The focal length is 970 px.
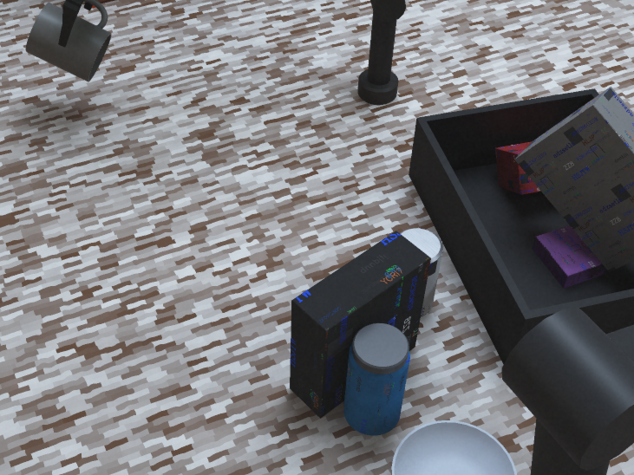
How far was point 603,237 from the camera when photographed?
1373 mm

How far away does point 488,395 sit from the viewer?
1.282 meters

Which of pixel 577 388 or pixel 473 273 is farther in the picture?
pixel 473 273

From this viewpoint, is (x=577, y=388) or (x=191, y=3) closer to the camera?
(x=577, y=388)

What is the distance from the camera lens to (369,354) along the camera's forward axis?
1137 mm

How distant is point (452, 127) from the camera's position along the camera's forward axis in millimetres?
1497

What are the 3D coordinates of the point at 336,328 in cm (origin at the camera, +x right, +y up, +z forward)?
(2.2, -10.5, 112.5)

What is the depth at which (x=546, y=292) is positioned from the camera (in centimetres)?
140.2

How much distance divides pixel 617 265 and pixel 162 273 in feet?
2.136

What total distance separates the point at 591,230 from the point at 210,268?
549 mm

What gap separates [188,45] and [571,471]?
1252mm

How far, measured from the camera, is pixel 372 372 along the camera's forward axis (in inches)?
44.64

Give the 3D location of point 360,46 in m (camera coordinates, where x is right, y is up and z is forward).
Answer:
(0.080, 0.354, 1.796)

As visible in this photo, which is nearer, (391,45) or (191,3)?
(391,45)

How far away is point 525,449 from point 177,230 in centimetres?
59.8

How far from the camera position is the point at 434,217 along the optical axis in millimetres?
1482

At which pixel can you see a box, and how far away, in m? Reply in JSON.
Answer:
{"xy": [599, 178], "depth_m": 1.323}

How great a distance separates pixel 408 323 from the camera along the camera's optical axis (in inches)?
49.90

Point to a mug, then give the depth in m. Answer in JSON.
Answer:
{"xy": [77, 42], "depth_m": 1.500}
